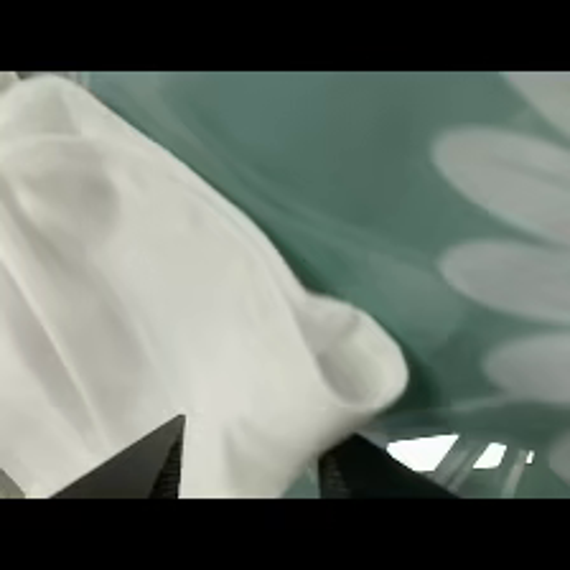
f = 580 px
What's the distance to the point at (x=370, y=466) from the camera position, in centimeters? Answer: about 15.0 cm
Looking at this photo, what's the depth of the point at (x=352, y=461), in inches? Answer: about 6.1 in
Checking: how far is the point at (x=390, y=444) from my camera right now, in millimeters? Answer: about 166 mm
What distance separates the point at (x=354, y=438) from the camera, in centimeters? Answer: about 17.2 cm
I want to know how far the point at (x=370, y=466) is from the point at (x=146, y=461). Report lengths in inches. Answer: about 2.3 in
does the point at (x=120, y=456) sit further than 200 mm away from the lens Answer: no
